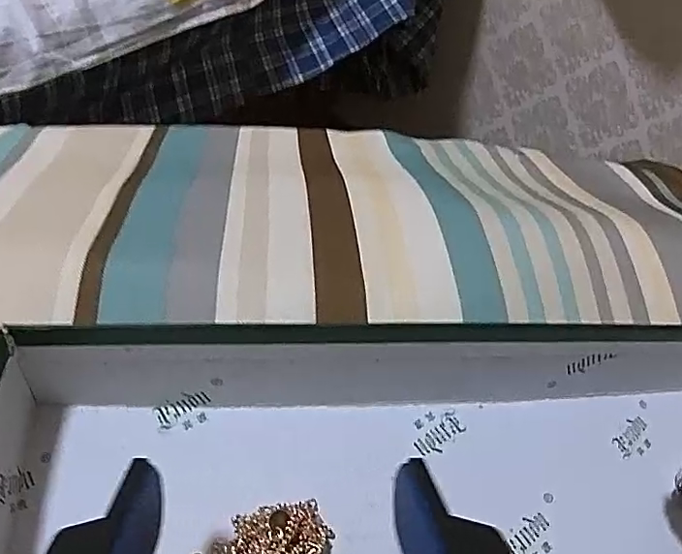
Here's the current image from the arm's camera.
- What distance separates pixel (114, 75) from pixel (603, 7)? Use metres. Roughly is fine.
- 0.63 m.
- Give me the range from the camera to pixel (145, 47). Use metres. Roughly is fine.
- 0.50 m.
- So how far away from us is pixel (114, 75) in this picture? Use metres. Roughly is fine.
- 0.49 m.
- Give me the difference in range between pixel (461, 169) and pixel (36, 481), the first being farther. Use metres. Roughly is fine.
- 0.16 m.
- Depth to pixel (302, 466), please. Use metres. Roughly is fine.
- 0.16 m.
